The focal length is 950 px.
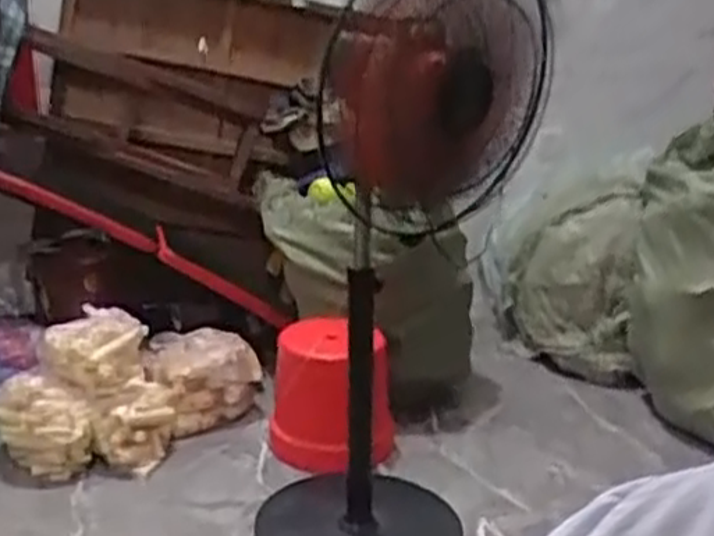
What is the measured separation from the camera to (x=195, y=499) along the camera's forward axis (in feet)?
6.75

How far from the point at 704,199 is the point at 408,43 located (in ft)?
3.63

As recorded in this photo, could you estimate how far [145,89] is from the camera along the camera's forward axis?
9.335 feet

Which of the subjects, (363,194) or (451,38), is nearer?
(451,38)

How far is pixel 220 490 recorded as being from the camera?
2.09m

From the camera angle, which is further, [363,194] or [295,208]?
[295,208]

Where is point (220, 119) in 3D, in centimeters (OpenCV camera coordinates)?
(-41.2, -44.9, 283.7)

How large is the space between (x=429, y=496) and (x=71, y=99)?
154.0cm

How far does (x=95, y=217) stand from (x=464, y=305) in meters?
1.03

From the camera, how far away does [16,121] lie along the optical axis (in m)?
2.52

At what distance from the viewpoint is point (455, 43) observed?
4.941ft

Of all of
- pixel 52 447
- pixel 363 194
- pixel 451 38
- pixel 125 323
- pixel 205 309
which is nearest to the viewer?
pixel 451 38

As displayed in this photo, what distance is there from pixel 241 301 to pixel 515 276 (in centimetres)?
83.0

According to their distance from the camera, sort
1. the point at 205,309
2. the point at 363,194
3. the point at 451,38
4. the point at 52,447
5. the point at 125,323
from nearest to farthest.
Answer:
1. the point at 451,38
2. the point at 363,194
3. the point at 52,447
4. the point at 125,323
5. the point at 205,309

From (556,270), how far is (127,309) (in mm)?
1226

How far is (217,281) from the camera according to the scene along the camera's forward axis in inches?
108.33

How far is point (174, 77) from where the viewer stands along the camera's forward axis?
9.162ft

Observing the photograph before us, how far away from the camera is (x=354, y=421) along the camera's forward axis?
201.8 centimetres

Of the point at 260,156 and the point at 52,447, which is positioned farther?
the point at 260,156

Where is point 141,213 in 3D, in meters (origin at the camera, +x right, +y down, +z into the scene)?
(-0.632, -0.159, 2.740)

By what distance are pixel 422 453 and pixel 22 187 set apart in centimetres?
129.4

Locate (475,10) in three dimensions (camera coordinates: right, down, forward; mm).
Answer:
(180, -394, 1464)

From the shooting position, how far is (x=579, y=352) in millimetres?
2790
